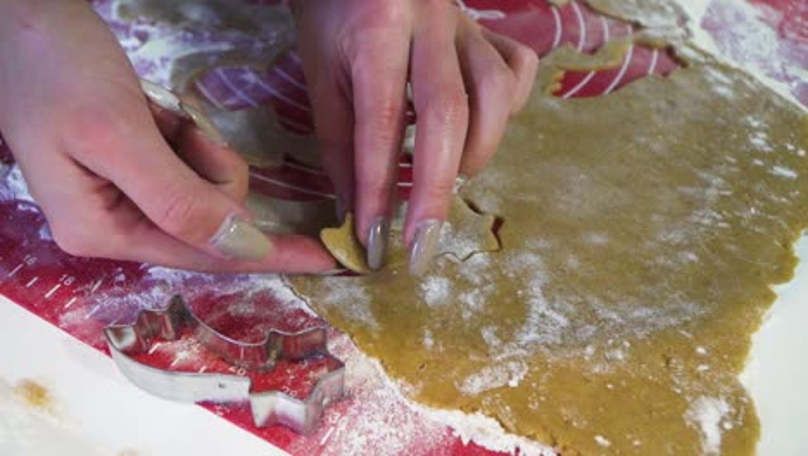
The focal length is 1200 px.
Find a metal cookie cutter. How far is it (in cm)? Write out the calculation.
Position in the image: (232, 354)
Endpoints: (104, 334), (342, 394)
Size in the image = sqrt((342 - 104)**2 + (394 - 334)**2) = 245 px
True size ~ 8.0 cm
Distance = focal length * true size / size in the image = 1200 * 8.0 / 245 = 39.2 cm
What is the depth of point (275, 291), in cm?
42.8
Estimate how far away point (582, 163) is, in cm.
48.7
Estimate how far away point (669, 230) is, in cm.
46.0
